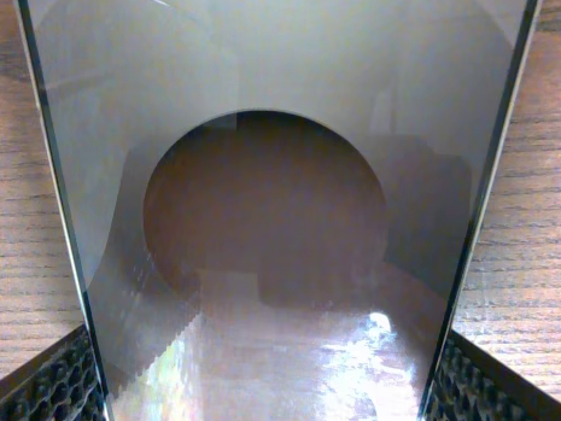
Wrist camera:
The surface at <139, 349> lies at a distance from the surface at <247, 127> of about 5.7 cm.
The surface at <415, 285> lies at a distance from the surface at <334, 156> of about 3.4 cm.
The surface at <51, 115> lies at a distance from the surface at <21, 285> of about 4.4 cm.
